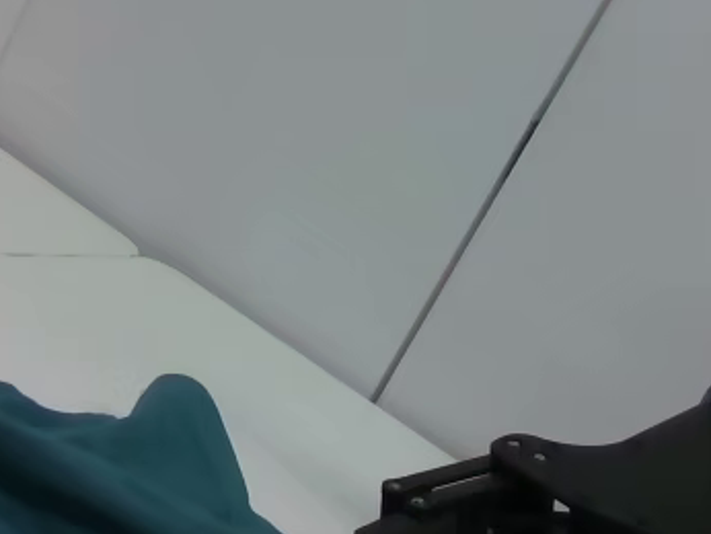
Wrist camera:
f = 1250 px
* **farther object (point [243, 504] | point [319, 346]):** point [319, 346]
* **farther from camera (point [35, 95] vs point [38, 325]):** point [35, 95]
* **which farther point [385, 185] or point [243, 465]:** point [385, 185]
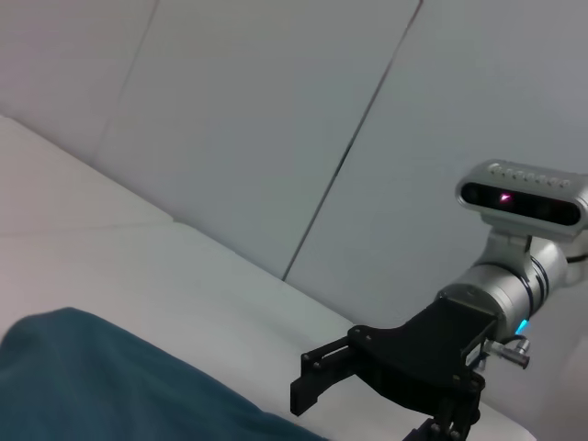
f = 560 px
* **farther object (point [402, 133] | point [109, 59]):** point [109, 59]
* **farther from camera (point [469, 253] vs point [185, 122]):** point [185, 122]
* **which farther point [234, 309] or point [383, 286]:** point [383, 286]
